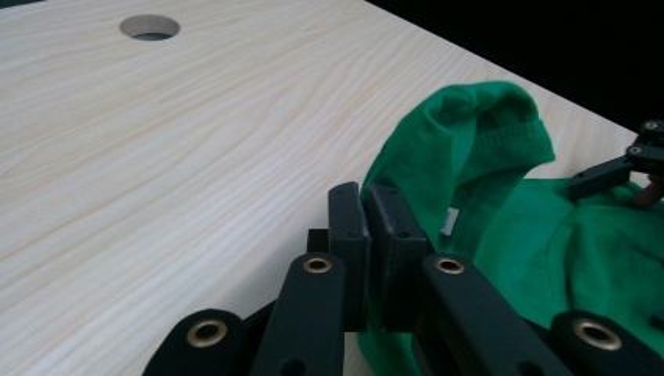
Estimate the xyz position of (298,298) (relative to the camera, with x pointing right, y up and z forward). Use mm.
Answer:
(-6, -20, 62)

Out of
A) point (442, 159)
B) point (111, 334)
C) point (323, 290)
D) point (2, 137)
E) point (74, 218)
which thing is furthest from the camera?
point (2, 137)

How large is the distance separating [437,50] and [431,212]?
315 mm

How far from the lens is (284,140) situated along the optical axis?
24.5 centimetres

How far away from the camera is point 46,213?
0.177 meters

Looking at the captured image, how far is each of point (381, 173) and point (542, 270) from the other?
0.145 meters

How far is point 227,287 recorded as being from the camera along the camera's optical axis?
0.556 feet

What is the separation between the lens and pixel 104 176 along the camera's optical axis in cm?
19.8

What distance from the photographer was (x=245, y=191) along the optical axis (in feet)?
0.685

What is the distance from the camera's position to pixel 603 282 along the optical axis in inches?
7.88

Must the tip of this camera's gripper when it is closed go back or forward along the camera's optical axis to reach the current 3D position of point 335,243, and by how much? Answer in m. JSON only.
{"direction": "back", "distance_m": 0.033}

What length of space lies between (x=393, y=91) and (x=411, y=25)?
15.1 centimetres

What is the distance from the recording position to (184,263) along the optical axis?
173 millimetres

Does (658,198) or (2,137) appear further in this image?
(658,198)

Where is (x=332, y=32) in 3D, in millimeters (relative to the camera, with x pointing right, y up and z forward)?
(1, 168, 364)

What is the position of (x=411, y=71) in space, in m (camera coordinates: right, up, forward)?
(0.079, 0.118, 0.341)

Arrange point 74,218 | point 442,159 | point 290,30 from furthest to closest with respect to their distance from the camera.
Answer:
point 290,30 > point 74,218 > point 442,159

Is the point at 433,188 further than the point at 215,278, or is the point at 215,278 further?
the point at 215,278

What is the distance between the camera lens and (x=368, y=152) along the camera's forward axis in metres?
0.252

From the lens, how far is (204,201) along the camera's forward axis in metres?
0.200

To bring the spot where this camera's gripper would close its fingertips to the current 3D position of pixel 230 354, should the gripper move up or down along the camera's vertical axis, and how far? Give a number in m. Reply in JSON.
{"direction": "down", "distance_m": 0.018}

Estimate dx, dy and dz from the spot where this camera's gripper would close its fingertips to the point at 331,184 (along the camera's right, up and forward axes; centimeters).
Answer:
(-1.0, 1.0, 11.3)

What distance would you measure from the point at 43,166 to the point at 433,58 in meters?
0.350

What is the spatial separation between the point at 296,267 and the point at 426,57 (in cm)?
35.2

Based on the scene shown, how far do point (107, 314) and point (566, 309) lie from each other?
236mm

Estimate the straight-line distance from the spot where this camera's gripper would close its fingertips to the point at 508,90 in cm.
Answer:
7.1

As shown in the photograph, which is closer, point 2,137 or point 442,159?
point 442,159
